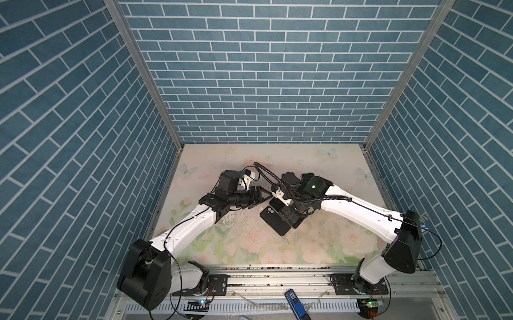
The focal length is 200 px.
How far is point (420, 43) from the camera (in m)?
0.81
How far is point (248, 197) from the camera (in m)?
0.71
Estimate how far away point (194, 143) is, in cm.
126.6
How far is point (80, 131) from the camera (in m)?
0.59
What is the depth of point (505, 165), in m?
0.55
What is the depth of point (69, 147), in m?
0.56
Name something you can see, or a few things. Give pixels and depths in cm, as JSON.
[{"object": "black phone case", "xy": [275, 220], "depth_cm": 92.6}, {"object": "blue handheld device", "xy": [299, 311], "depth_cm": 69.2}]
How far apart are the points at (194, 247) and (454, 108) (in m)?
1.13
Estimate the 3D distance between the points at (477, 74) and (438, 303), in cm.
80.9
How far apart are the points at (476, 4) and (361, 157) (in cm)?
75.1
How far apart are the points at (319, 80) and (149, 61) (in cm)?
78.5
